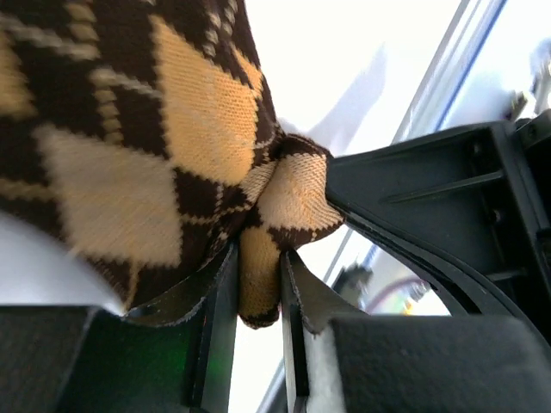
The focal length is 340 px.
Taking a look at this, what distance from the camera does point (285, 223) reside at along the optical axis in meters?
0.133

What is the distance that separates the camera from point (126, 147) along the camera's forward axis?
0.292 ft

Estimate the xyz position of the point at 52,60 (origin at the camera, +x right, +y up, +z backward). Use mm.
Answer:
(-49, 33, -74)

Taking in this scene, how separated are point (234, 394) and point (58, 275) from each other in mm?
203

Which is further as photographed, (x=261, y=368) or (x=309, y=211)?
(x=261, y=368)

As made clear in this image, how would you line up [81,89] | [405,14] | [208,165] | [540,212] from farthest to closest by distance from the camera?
[405,14] → [540,212] → [208,165] → [81,89]

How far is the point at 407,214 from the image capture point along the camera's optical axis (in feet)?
0.478

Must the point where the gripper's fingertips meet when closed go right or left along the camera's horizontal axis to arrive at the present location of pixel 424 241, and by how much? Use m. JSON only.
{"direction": "right", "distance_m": 0.069}

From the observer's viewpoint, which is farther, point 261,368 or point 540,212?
point 261,368

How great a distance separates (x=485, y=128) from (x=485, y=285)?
0.212 ft

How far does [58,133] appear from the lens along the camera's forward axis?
7.9 cm

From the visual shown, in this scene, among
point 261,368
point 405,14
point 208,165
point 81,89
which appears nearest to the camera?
point 81,89

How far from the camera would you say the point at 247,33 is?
105 millimetres

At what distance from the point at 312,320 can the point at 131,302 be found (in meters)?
0.071

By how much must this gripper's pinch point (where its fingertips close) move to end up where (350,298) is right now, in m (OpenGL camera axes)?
(0.082, -0.071, -0.185)

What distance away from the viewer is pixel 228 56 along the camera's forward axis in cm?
9.7

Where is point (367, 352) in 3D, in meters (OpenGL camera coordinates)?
(0.009, -0.014, -0.033)

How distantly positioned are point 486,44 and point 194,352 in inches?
14.13

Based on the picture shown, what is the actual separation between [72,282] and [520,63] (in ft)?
1.946

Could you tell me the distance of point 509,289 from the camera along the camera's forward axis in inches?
5.34

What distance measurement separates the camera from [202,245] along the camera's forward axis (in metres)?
0.123

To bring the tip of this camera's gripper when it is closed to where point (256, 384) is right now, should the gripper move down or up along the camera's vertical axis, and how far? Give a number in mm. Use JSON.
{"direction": "down", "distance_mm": 133}

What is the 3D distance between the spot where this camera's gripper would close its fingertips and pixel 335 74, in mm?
90

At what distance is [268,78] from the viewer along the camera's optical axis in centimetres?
13.0

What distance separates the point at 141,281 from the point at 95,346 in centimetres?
7.5

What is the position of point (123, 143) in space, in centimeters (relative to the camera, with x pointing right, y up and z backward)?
(-4.0, 1.7, -8.8)
